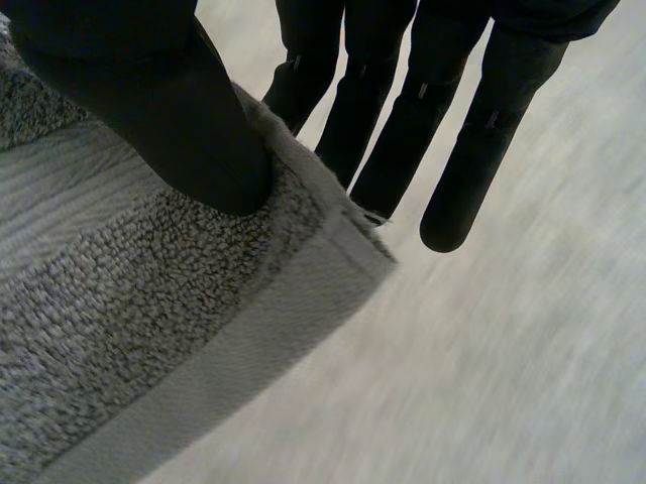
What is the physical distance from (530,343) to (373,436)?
0.253 m

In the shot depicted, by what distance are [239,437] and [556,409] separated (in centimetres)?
43.2

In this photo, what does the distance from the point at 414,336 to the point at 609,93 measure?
484 millimetres

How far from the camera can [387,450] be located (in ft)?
1.718

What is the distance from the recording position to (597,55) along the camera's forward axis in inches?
24.27

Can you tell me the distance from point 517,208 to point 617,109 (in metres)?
0.232

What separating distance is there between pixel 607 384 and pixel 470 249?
26.6 cm

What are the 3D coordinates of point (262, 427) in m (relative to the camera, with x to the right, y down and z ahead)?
(-0.074, 0.247, 0.518)

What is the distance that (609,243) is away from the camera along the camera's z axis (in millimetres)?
579

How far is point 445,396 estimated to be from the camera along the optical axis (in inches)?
21.13

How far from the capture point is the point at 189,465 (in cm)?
50.7

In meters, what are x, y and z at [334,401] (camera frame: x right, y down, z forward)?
(0.020, 0.217, 0.528)

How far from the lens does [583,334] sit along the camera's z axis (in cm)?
55.9

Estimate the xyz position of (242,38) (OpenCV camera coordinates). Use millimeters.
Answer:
(-115, -300, 593)

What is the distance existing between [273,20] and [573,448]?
750mm

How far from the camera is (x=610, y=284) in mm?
571

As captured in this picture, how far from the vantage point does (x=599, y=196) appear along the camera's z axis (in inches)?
23.17

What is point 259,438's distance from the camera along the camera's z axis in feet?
1.694
